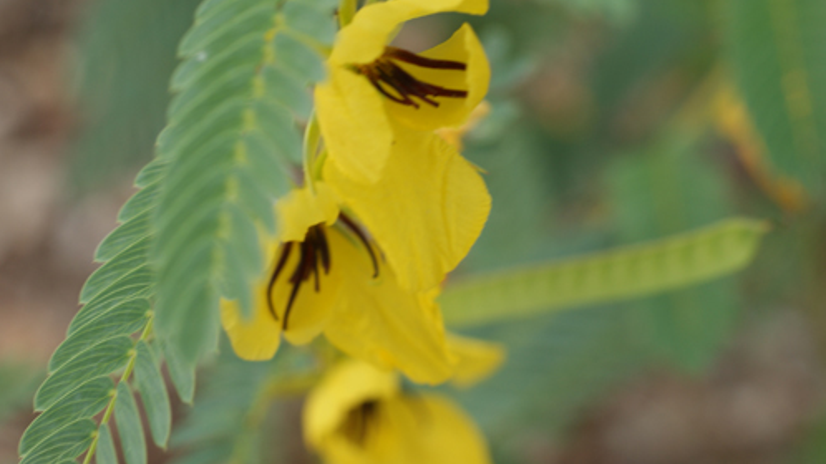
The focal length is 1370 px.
**I'd like the distance from the camera to the point at x=360, y=103. [millimetres] Reply in plain English.**
That's 157mm.

**Is the point at x=111, y=322 nearer to the camera than the point at x=246, y=254, or the other way round? Reply in plain English.**
That's the point at x=246, y=254.

**Please verify whether the lens is less than 100mm from the partridge pea flower near x=405, y=135.**
no

